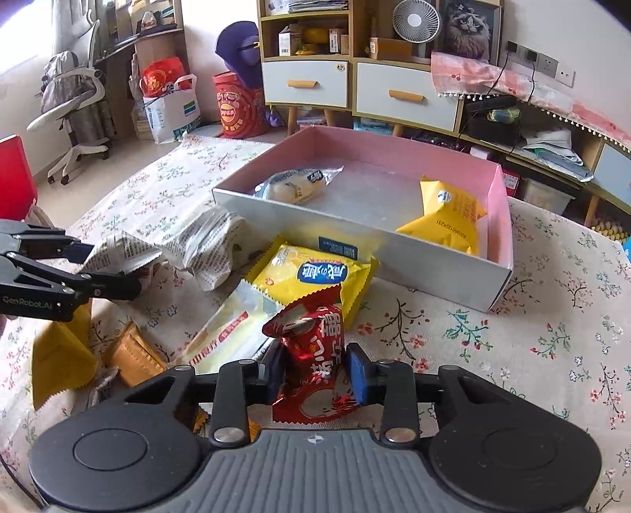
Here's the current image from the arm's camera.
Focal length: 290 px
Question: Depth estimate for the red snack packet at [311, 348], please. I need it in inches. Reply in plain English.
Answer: I'd estimate 4.8 in.

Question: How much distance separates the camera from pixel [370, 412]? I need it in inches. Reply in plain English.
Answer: Approximately 5.9 in.

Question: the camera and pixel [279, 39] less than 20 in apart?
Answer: No

